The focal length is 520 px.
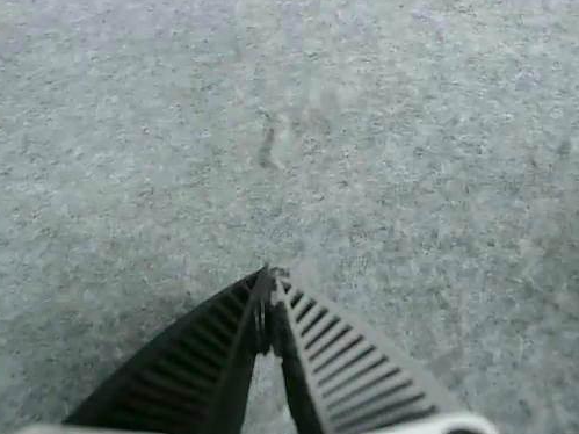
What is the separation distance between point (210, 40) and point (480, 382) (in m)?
0.278

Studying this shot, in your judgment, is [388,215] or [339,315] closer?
[339,315]

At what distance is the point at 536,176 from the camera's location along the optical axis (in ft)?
0.805

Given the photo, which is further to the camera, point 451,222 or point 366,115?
point 366,115

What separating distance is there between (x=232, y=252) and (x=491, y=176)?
12.8 centimetres

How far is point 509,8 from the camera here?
13.47 inches

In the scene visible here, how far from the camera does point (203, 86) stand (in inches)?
12.78

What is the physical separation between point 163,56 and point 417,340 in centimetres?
25.5

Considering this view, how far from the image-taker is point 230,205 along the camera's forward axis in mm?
257

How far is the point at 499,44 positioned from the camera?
318 millimetres

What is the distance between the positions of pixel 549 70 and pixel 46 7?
372 mm

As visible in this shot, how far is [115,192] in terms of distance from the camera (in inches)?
10.74

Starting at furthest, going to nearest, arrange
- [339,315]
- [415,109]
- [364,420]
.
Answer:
[415,109] > [339,315] > [364,420]

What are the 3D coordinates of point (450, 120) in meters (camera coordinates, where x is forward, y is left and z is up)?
(0.278, -0.087, 0.052)

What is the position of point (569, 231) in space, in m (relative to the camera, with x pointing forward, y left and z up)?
(0.224, -0.120, -0.006)

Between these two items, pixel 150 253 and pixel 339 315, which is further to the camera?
pixel 150 253

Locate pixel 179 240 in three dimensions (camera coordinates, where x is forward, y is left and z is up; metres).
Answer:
(0.246, 0.052, -0.011)

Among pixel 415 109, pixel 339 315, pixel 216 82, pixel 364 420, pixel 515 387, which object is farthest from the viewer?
pixel 216 82

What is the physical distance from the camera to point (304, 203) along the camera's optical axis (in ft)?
0.826

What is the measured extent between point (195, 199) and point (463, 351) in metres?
0.143

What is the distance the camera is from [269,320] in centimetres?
12.2

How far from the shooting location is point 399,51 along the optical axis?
1.066ft

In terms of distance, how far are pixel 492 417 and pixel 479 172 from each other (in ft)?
0.386
